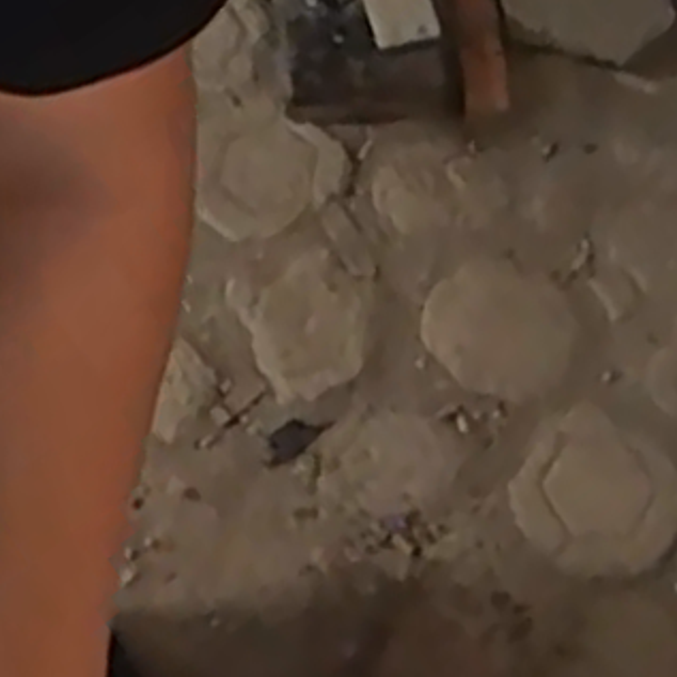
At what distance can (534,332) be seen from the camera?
1.544 meters

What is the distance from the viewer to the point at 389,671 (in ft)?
4.565

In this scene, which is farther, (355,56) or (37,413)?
(355,56)

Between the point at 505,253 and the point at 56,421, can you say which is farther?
the point at 505,253

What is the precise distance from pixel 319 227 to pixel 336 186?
5.2 centimetres

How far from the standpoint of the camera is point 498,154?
5.214 ft

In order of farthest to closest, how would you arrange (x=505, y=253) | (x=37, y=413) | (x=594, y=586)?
(x=505, y=253)
(x=594, y=586)
(x=37, y=413)

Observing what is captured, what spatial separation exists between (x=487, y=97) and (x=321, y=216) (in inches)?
9.30

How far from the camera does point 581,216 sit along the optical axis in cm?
155.4

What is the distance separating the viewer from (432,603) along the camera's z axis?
141.3 centimetres

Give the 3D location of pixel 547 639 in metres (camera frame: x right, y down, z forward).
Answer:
(0.210, 0.302, 1.378)

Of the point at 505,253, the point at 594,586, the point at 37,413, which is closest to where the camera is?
the point at 37,413

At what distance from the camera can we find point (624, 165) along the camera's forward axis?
62.19 inches

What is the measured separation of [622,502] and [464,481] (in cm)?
17.0

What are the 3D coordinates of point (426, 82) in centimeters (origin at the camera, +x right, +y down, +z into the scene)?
(9.6, -28.1, 151.7)

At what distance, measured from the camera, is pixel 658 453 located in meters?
1.486

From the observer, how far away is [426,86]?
1515mm

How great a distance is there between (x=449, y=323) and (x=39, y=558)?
1025 millimetres

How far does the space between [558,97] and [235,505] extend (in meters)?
0.602

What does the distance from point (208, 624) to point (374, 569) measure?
18.0 centimetres

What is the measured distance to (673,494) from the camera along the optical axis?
1.462 metres

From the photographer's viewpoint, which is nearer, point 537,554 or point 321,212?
point 537,554

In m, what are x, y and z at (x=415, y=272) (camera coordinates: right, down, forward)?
(0.086, -0.074, 1.549)
